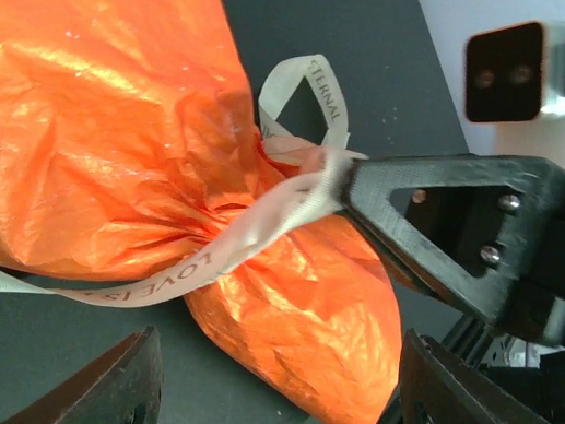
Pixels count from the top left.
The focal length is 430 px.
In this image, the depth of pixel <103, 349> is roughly 8 inches.
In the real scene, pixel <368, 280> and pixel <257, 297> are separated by 3 inches, point to point.
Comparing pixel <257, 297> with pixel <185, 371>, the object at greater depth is pixel <185, 371>.
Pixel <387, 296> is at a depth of 10 inches.
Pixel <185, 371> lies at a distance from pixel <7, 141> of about 6 inches.
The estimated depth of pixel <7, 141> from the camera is 5 inches.
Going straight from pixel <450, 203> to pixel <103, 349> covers 7 inches.
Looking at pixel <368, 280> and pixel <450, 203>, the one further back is pixel <368, 280>.
